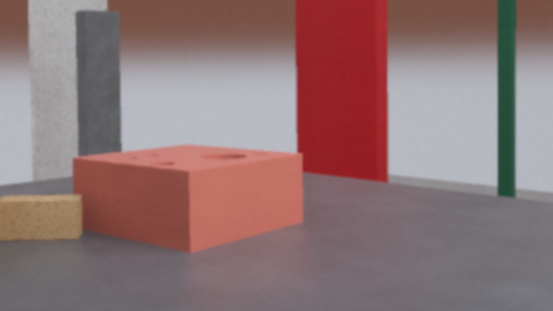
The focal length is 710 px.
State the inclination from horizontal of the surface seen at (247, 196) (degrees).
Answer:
90
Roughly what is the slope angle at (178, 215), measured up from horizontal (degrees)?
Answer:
90
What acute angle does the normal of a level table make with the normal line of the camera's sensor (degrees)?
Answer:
83
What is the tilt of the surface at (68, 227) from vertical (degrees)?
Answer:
0
